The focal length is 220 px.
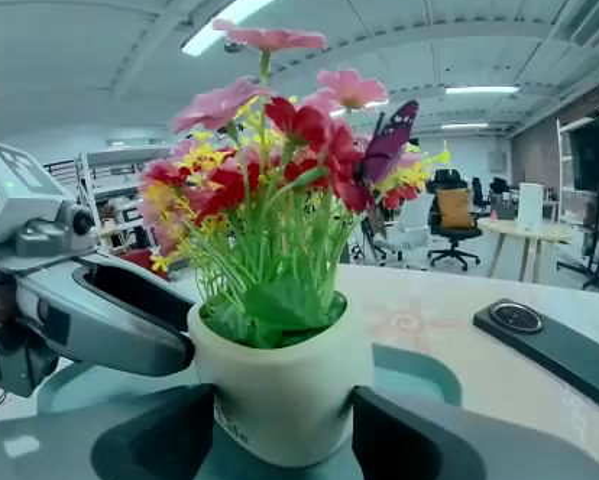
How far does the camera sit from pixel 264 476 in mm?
79

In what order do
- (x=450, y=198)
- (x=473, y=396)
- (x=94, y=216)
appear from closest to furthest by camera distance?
(x=473, y=396) → (x=94, y=216) → (x=450, y=198)

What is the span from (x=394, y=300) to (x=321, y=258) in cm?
21.6

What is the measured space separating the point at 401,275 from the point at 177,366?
0.36 meters

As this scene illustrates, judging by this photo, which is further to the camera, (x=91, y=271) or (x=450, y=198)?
(x=450, y=198)

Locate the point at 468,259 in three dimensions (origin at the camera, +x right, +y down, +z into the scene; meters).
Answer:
(2.232, 0.175, 2.541)

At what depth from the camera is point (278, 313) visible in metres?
0.10

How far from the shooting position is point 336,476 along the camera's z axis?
0.253 feet

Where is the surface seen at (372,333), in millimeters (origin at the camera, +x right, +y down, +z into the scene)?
(80, 97, 214)

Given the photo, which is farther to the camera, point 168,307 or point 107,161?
point 107,161

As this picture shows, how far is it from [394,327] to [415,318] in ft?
0.11

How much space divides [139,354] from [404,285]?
0.34m

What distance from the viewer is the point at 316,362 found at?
8.4 centimetres

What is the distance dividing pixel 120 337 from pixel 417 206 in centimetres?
268.3

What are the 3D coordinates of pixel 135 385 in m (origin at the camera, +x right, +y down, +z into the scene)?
(-0.160, 0.135, 0.149)

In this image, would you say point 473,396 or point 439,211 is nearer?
point 473,396

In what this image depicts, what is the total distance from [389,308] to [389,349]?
10.2 cm

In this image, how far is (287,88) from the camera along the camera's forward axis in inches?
145.17

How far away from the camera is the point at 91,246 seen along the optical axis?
12.8 centimetres

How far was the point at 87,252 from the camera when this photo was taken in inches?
4.86

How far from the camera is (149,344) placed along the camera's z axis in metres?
0.08

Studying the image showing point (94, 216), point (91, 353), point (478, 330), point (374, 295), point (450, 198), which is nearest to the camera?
point (91, 353)

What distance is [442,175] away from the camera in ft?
8.80
